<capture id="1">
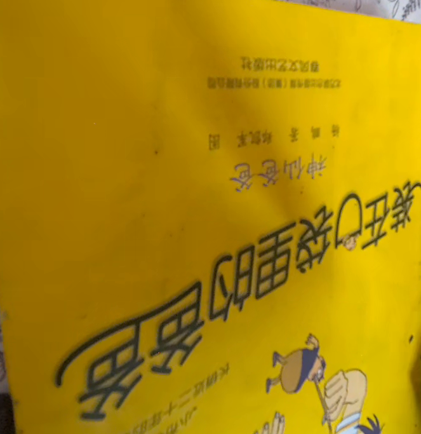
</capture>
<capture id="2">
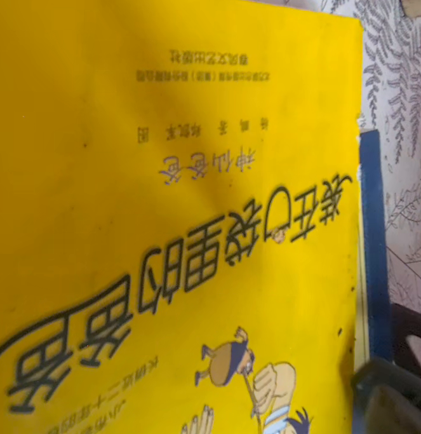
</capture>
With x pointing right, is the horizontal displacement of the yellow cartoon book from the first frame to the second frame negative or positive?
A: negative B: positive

A: negative

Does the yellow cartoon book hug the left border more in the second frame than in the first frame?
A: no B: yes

B: yes

